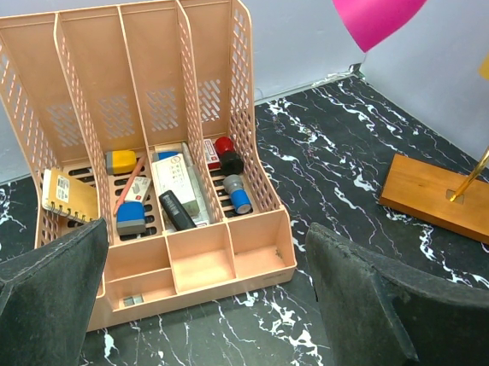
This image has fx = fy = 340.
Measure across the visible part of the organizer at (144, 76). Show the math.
True span ~ 41.0 cm
Edges: (111, 6), (170, 309)
Span in the image = sqrt((170 - 111)**2 + (309 - 6)**2) = 309 px
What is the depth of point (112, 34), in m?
0.47
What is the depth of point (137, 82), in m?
0.53
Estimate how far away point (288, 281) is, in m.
0.47
